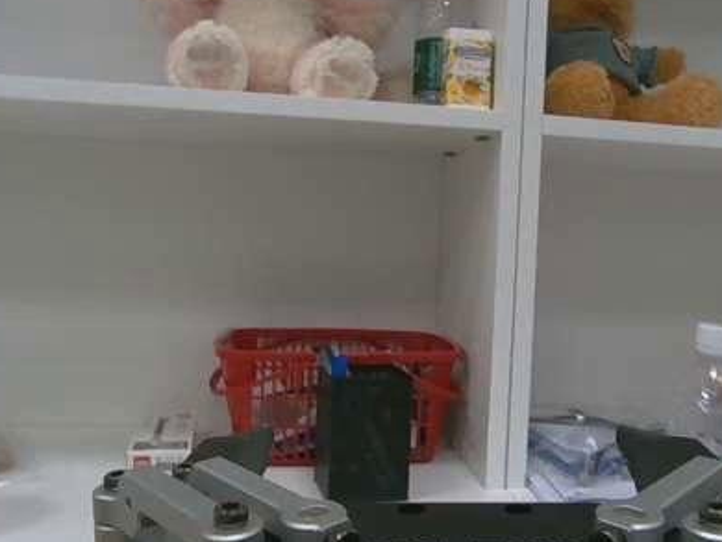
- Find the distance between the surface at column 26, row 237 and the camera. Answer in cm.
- 83.6cm
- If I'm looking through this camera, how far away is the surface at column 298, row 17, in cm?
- 72.6cm
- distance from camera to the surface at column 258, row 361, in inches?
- 27.1in
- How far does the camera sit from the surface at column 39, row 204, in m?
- 0.836m
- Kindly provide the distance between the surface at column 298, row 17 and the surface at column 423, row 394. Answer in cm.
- 39.4cm
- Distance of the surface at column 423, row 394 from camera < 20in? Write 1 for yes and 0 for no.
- 0
